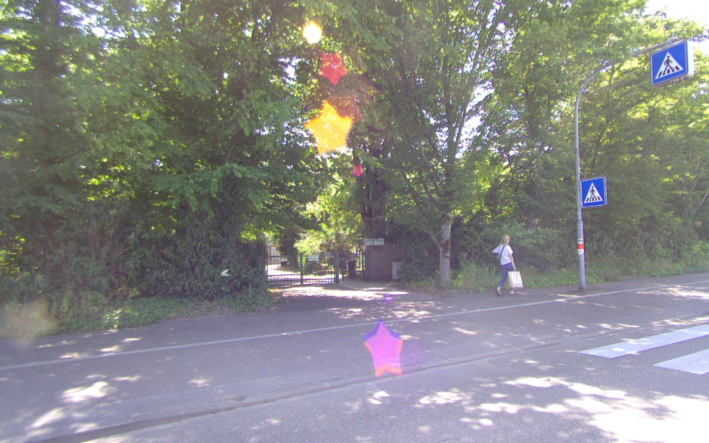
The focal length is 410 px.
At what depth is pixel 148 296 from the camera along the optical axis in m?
8.92

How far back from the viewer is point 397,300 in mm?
10156

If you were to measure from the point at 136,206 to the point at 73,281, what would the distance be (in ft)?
6.44

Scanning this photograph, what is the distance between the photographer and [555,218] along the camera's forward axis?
17.0 m

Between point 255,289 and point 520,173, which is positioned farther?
point 520,173

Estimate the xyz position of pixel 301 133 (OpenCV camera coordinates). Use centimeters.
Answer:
(-112, -179, 881)

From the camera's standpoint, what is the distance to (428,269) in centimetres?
1383

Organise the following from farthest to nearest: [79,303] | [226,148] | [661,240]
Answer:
[661,240], [226,148], [79,303]

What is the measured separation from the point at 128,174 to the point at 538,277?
11.6 meters

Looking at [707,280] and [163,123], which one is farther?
[707,280]

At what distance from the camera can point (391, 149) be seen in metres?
13.9

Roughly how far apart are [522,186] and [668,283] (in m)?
5.55

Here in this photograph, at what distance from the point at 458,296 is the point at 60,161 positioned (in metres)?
9.29

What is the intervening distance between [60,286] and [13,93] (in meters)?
3.87

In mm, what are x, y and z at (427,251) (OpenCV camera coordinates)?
(2646, 1052, 14717)

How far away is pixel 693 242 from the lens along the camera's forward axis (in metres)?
17.8

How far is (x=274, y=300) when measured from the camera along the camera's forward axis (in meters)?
10.2

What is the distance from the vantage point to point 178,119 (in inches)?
394

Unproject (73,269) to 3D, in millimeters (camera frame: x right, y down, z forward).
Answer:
(-5627, 939, 8513)

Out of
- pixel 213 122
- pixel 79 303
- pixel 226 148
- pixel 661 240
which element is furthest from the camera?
pixel 661 240

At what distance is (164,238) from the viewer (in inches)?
406

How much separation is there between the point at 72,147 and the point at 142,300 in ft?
11.7

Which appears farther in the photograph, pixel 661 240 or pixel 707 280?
pixel 661 240
